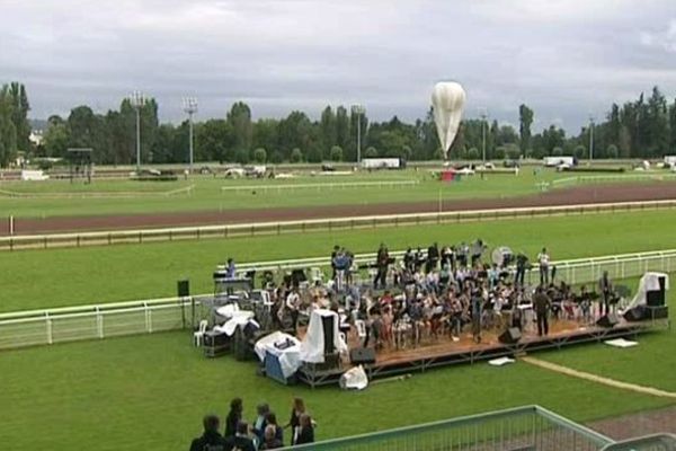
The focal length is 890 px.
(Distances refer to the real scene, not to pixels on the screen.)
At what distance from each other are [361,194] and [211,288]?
43.1m

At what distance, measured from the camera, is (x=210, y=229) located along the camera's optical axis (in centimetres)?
4434

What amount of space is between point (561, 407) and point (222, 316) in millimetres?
9037

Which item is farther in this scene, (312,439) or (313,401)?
(313,401)

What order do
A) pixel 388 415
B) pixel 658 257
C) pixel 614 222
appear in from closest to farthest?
pixel 388 415 → pixel 658 257 → pixel 614 222

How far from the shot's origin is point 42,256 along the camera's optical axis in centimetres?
3791

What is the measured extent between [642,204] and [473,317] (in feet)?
140

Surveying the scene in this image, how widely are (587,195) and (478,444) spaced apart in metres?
63.4

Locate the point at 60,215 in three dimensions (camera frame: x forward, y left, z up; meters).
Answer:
(53.50, 16.72, 0.58)

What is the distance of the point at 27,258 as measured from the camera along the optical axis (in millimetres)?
37312

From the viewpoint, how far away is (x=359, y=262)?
31812 millimetres

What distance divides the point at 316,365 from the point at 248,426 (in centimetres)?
658

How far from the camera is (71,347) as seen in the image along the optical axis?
2245 cm

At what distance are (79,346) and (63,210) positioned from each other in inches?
1469

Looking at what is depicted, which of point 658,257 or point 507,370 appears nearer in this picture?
point 507,370

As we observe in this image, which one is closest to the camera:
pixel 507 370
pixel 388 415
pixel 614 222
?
pixel 388 415

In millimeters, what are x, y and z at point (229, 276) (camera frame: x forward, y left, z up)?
(26312, 3220, -1518)

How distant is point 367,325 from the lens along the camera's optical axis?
67.5ft

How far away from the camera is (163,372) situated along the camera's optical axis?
20.2 m

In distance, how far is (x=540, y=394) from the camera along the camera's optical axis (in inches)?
733

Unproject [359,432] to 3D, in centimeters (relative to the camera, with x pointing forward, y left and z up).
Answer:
(1598, -40, -372)

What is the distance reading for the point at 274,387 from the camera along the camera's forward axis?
19.0 meters

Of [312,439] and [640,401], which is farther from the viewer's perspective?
[640,401]
